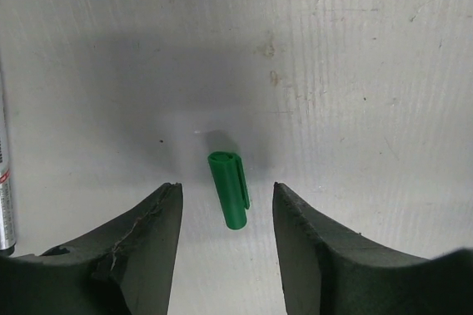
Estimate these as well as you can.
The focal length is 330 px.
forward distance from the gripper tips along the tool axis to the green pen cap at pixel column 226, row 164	6 millimetres
